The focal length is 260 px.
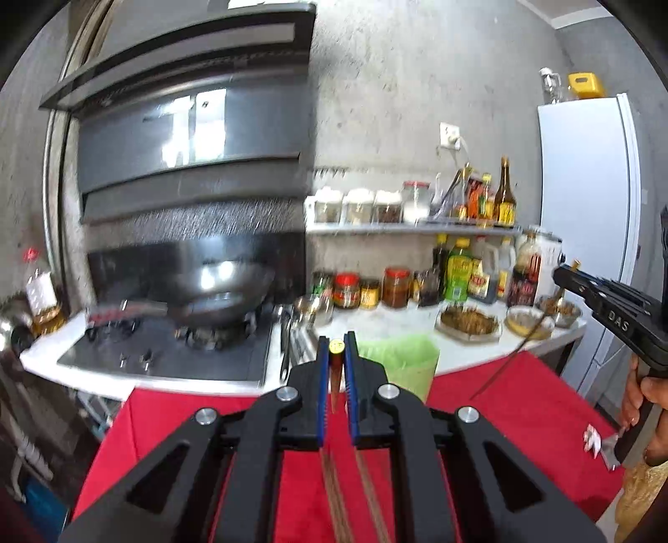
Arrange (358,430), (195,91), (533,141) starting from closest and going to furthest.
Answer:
(358,430), (195,91), (533,141)

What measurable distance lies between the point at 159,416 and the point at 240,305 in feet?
0.999

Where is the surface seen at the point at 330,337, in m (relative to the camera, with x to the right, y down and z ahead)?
(-0.007, 0.152, 0.694)

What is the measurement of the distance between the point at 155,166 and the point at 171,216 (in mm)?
185

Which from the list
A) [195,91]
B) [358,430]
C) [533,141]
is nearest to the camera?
[358,430]

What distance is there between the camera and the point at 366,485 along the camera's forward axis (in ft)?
0.910

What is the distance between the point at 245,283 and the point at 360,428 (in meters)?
0.732

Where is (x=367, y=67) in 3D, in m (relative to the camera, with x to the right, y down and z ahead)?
(0.117, -0.731, 0.649)

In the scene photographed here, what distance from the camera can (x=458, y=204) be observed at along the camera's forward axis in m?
0.767

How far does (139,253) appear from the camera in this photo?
739 millimetres

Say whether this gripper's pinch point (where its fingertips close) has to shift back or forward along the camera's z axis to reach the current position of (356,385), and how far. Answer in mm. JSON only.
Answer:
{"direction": "back", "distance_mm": 46}

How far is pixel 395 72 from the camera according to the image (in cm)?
66.2

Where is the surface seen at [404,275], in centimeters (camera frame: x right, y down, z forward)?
(23.2, -2.0, 82.3)

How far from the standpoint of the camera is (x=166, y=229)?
2.416ft

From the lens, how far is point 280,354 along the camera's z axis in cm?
60.6

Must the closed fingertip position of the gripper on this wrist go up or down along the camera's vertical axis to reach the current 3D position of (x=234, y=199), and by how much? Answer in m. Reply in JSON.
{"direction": "up", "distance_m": 0.289}

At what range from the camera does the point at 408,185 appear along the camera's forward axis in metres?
0.724

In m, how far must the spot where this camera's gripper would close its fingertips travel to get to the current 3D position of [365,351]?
0.308

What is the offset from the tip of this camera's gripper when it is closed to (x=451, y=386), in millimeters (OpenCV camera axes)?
(251, 188, 341)

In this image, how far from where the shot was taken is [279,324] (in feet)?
2.451

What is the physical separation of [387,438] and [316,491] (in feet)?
1.065

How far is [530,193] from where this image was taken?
87.1 centimetres

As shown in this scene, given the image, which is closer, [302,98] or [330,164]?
[302,98]

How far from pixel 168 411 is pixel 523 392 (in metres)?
0.736

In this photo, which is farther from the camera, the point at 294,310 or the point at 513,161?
the point at 513,161

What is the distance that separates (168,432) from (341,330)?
0.529 metres
